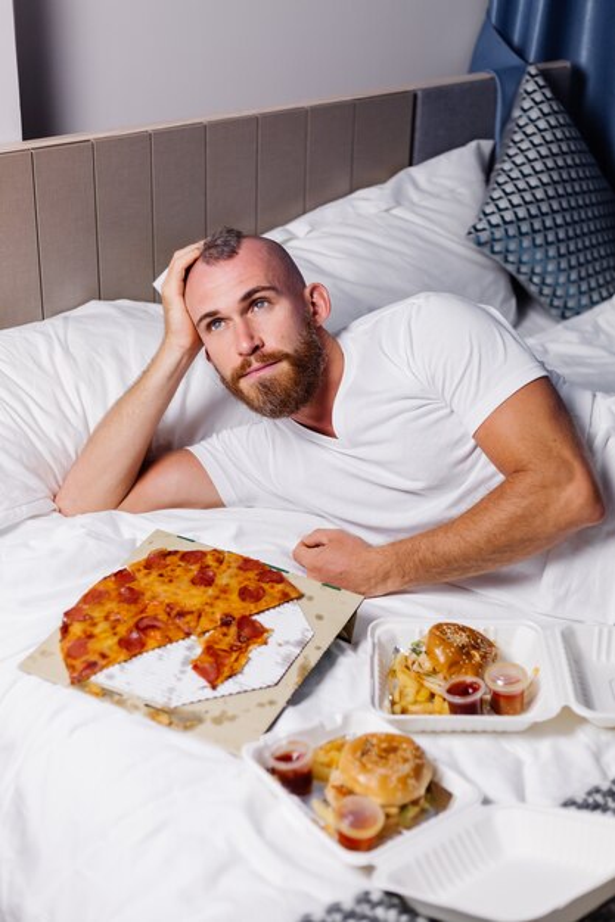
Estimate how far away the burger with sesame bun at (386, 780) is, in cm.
120.8
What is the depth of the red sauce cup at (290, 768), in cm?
124.2
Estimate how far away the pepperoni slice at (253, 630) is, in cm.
146.4
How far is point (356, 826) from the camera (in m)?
1.155
